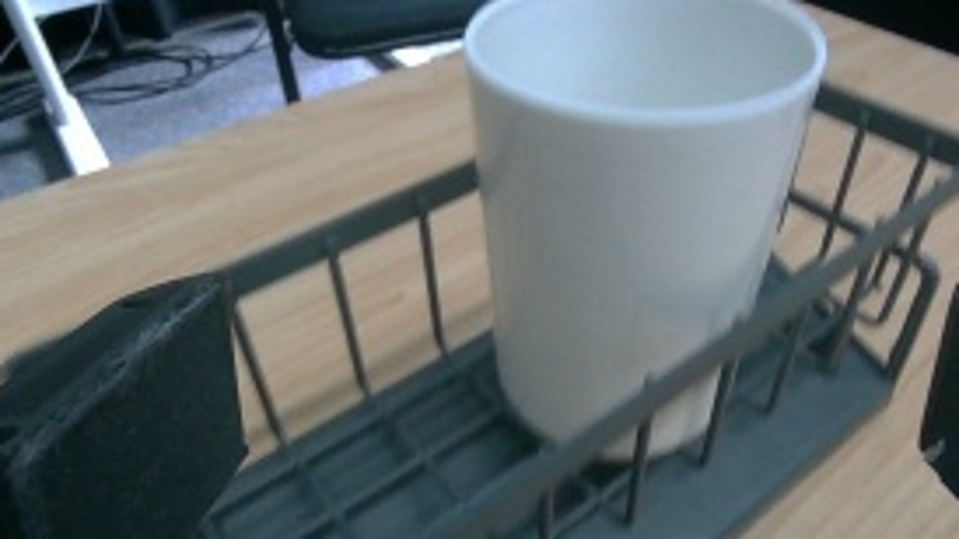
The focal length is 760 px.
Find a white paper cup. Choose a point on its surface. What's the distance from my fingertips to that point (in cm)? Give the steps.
Where the fingertips would meet: pixel (576, 338), depth ~ 11.4 cm
White paper cup: pixel (642, 68), depth ~ 19.1 cm
Ahead = object depth - fingertip depth = 19.1 - 11.4 = 7.7 cm
Right of the fingertips ~ 2.3 cm
Down from the fingertips ~ -6.3 cm
Straight-line distance = sqrt(ahead**2 + right**2 + down**2) = sqrt(7.7**2 + 2.3**2 + (-6.3)**2) = 10.2 cm
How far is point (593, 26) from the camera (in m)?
0.185
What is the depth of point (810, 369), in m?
0.257
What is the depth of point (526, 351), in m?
0.183
